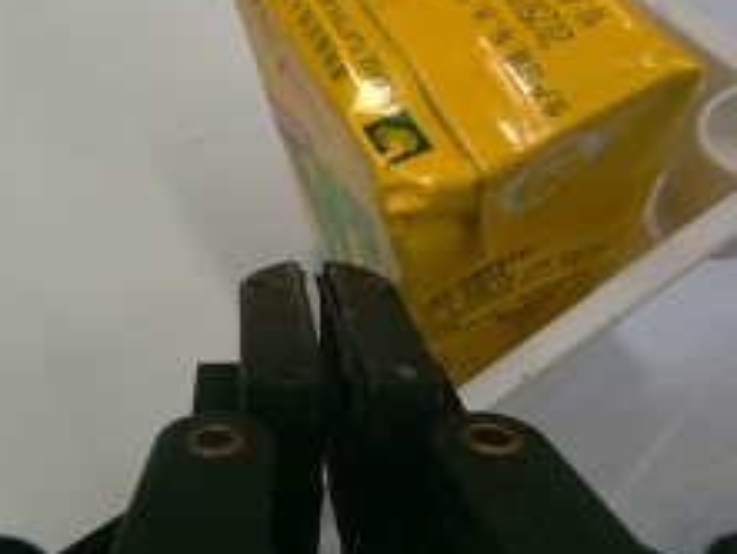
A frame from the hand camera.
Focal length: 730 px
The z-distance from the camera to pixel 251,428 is 7.3 centimetres.
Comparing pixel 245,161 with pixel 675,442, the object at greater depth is pixel 245,161.
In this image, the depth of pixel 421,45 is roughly 9.3 centimetres.
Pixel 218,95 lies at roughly 23.1 centimetres from the camera.
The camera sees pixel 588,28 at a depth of 9.1 centimetres.
